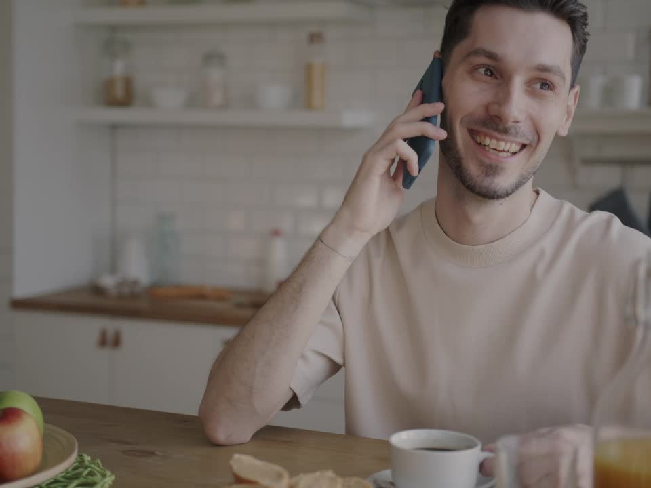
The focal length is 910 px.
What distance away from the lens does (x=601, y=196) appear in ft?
11.6

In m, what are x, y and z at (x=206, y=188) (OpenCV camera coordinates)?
(-0.54, -0.25, 4.12)

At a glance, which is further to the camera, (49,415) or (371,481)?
(49,415)

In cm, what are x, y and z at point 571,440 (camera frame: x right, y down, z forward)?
(28, 22, 102)

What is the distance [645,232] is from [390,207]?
183 centimetres

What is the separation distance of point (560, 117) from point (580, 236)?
0.25 m

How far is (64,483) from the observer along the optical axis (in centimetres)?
126

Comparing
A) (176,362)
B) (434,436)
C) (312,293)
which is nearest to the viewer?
(434,436)

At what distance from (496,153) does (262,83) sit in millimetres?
2290

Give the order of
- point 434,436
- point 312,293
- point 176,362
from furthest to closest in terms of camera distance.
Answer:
point 176,362 > point 312,293 > point 434,436

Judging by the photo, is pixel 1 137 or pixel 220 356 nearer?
pixel 220 356

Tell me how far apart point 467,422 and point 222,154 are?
2581 mm

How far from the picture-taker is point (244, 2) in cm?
382

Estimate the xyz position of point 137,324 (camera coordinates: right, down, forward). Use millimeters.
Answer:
(-738, 319, 3570)

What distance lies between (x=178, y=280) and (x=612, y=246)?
271 cm

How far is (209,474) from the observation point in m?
1.39

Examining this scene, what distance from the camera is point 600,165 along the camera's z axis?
3.53 meters

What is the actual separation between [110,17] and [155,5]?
266 millimetres

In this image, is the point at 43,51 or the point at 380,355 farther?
the point at 43,51

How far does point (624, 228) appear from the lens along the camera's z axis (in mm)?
1790

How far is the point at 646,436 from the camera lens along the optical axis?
873 millimetres

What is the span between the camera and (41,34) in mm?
3782

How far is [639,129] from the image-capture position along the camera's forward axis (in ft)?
10.8
